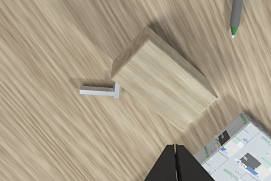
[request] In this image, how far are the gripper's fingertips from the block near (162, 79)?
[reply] ~7.7 cm
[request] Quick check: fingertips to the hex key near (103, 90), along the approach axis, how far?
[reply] ~10.3 cm
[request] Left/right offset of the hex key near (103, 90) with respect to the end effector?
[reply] left: 6.1 cm
